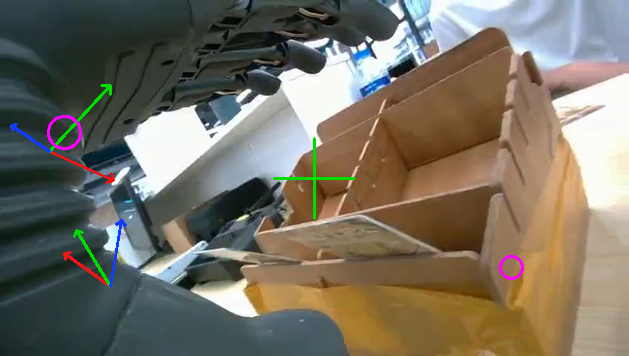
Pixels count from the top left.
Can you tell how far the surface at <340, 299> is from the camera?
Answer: 191 millimetres
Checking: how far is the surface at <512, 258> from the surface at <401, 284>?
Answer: 50 millimetres
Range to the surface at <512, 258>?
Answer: 117 millimetres
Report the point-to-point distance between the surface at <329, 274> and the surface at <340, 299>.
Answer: 19 millimetres
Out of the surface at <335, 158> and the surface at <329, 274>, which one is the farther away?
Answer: The surface at <335, 158>
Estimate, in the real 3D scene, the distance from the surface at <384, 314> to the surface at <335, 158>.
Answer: 168 millimetres
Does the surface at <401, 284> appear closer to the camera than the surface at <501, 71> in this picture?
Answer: Yes
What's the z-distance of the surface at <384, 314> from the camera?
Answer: 170 millimetres
